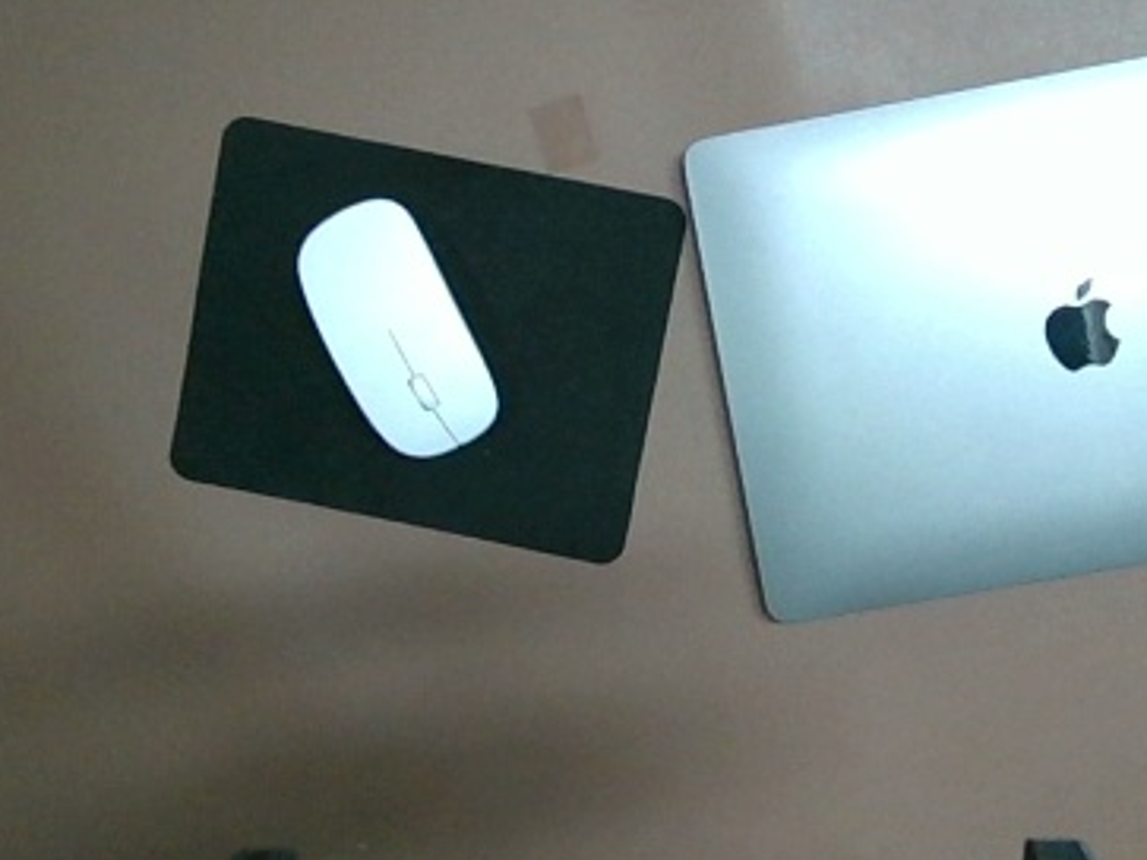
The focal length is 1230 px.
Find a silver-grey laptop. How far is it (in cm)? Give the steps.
Location: (1091, 317)
Edge pixels: (1038, 79), (1124, 564)
Size in the image = √((1124 − 1038)² + (564 − 79)²) = 493 px
Actual size ≈ 21.1 cm
Distance from the camera = focal length × actual size ÷ size in the image = 1230 × 21.1 ÷ 493 = 52.6 cm
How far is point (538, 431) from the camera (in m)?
0.538
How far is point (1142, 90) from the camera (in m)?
0.513
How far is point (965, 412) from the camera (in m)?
0.526
